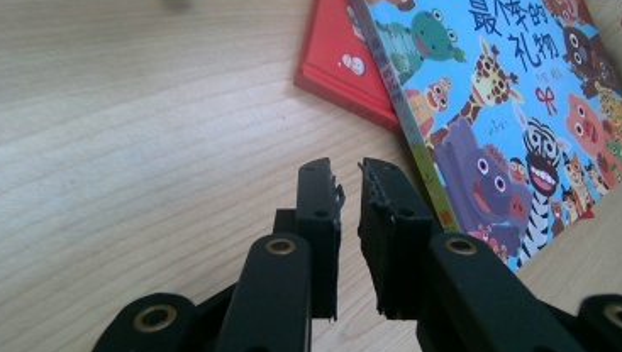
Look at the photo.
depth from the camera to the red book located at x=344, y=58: 7.3 in.
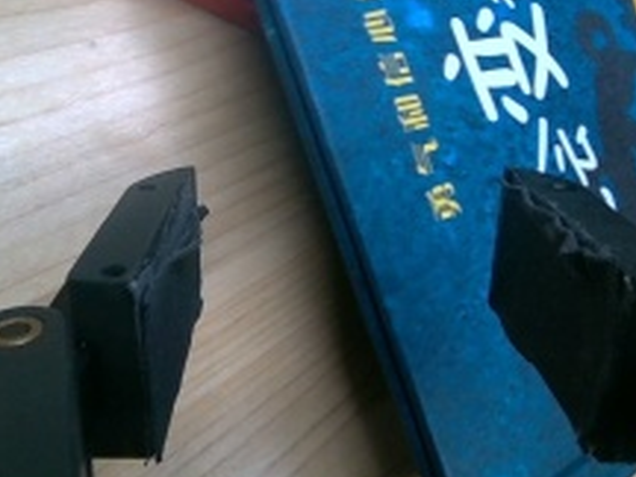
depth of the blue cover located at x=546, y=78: 6.6 in.
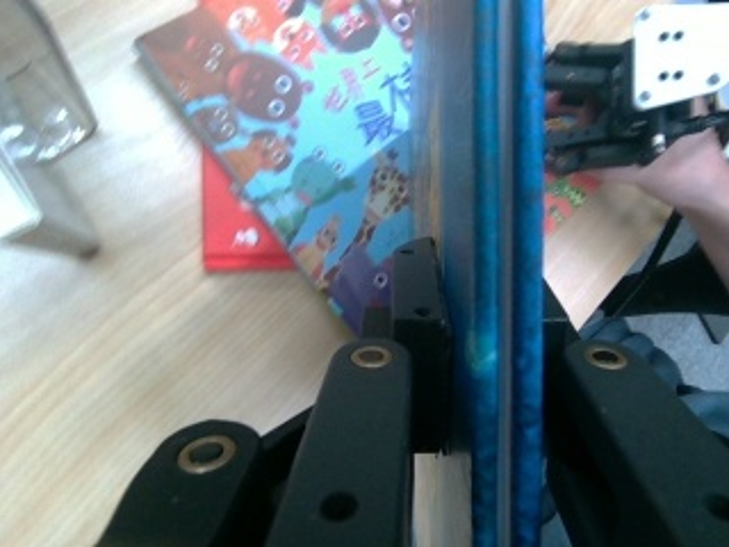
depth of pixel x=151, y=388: 12.1 in.
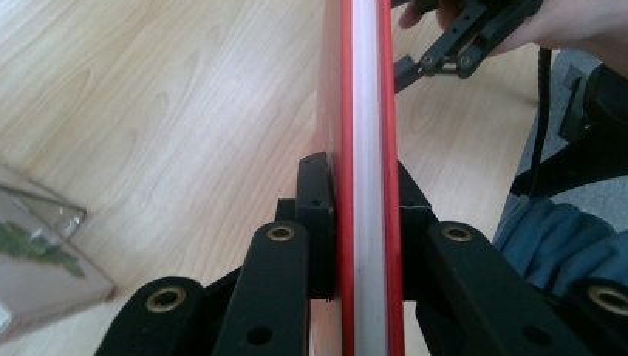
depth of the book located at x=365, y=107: 2.9 in.
